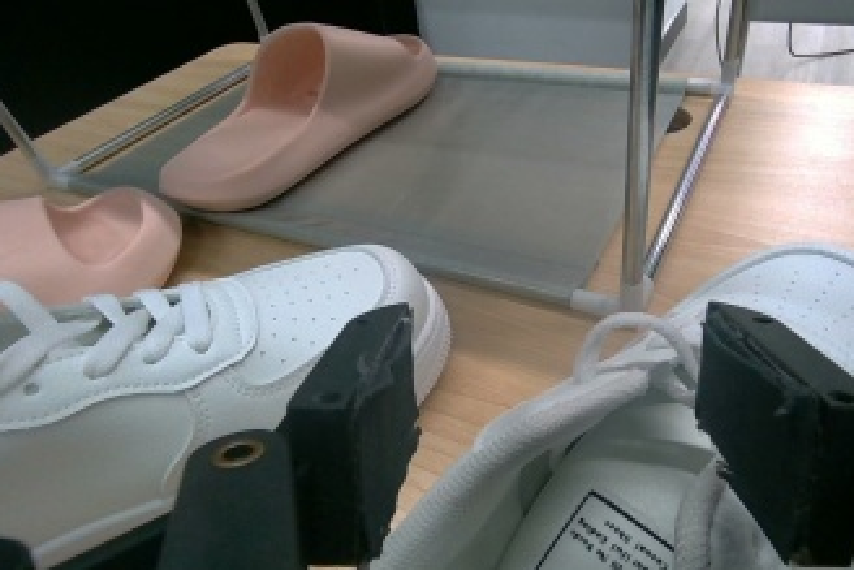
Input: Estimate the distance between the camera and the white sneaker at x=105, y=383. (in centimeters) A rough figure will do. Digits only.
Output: 18
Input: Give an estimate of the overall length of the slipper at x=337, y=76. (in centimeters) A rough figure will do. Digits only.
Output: 21
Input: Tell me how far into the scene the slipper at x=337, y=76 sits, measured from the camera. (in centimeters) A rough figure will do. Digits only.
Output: 41
